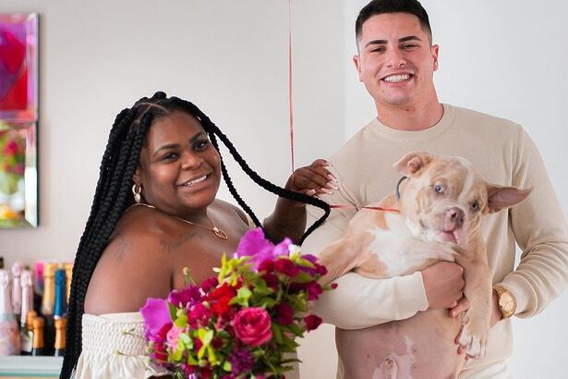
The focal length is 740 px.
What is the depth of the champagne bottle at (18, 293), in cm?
312.1
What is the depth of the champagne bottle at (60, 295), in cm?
306.4
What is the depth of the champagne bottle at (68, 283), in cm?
310.5
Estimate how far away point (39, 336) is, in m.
3.039
